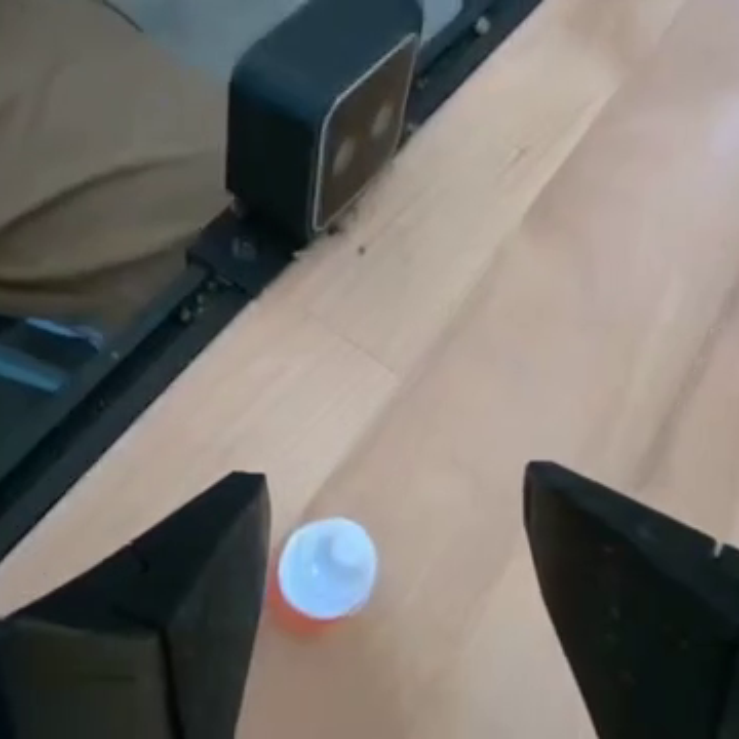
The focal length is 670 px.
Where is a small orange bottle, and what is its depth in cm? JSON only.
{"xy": [323, 571], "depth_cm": 11.6}
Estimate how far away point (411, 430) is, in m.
0.171
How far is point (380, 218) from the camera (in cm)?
19.9
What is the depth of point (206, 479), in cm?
15.7
